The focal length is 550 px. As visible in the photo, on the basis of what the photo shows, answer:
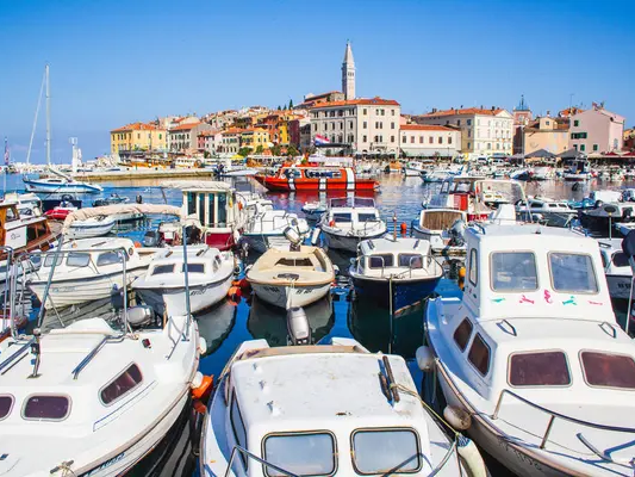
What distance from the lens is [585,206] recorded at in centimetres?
3835

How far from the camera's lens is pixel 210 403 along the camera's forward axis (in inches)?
329

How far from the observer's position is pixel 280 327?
50.3 feet

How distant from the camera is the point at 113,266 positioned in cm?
1694

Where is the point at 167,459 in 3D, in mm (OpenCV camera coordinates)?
(-2447, 3603, 8869)

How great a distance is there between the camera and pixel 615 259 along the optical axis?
1589 centimetres

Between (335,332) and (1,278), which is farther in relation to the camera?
(1,278)

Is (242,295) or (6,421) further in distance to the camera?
(242,295)

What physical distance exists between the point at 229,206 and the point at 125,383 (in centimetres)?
1785

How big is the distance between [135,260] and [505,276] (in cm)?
1256

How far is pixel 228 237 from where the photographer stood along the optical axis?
23.8 m

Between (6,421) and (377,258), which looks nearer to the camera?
(6,421)

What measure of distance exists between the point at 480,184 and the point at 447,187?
401 cm

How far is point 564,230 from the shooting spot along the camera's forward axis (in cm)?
1009

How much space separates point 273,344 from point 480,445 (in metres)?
7.19

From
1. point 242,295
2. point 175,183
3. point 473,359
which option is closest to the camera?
point 473,359

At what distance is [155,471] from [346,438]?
410 centimetres

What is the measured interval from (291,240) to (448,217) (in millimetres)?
9465

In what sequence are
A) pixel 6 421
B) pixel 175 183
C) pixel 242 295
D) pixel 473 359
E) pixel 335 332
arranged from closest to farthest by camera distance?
1. pixel 6 421
2. pixel 473 359
3. pixel 335 332
4. pixel 242 295
5. pixel 175 183

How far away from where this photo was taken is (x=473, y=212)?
26.6 m

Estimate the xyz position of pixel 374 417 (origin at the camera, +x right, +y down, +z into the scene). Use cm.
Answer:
(65, 203, 618)

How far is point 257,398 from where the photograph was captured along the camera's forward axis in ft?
21.8

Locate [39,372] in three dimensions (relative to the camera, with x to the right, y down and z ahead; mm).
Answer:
(-4013, 1938, 7843)
